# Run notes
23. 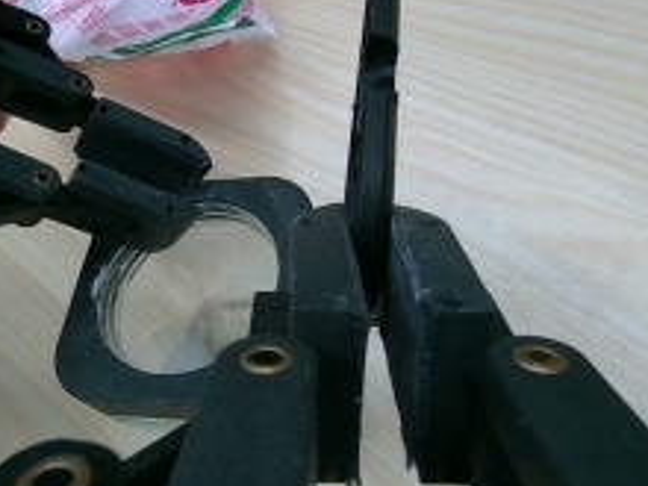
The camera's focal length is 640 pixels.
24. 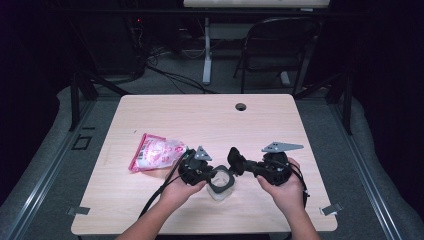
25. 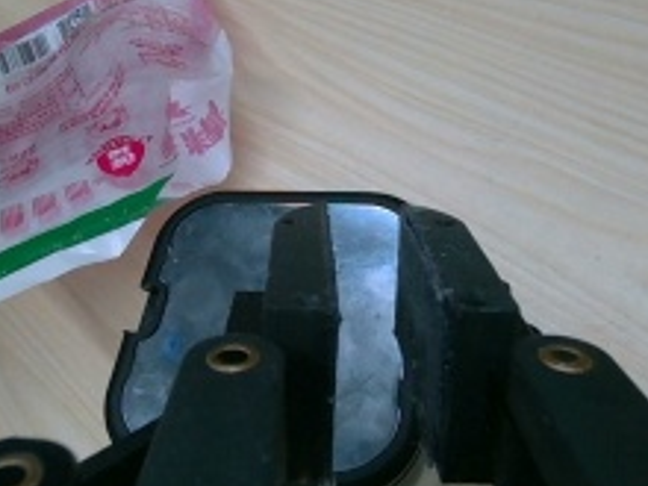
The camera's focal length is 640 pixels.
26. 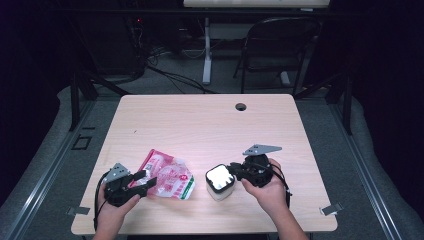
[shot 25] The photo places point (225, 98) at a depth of 27 centimeters.
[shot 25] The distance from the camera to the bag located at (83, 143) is 26 centimeters.
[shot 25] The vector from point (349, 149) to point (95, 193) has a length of 11 centimeters.
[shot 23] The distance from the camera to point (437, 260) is 9 centimeters.
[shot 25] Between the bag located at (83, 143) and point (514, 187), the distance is 18 centimeters.
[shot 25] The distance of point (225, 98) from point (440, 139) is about 9 centimeters.
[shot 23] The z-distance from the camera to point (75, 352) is 18 centimeters.
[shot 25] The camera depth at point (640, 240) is 24 centimeters.
